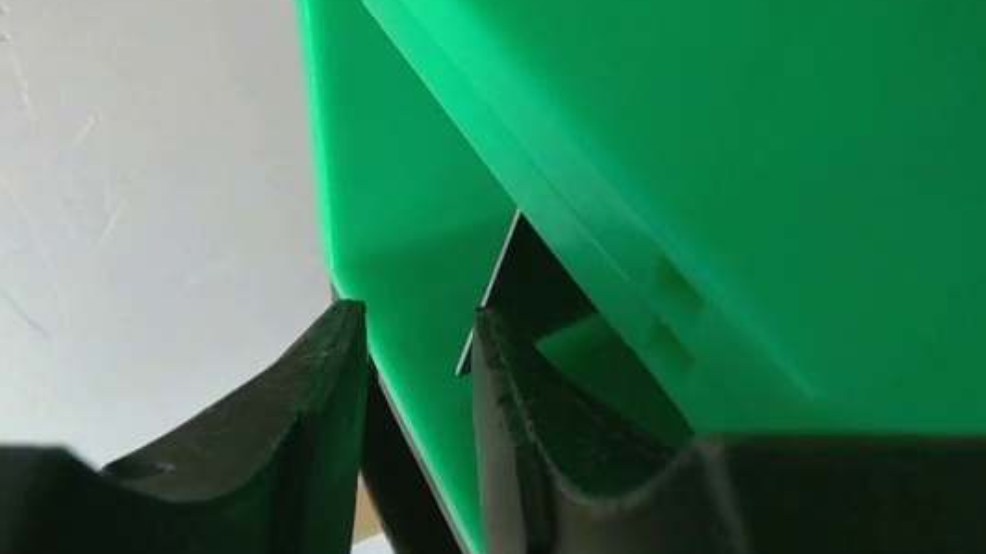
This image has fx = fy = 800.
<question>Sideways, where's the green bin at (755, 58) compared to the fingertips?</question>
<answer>Right: 0.039 meters</answer>
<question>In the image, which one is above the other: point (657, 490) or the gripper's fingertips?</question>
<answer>The gripper's fingertips</answer>
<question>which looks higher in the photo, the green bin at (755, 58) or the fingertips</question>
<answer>The green bin at (755, 58)</answer>
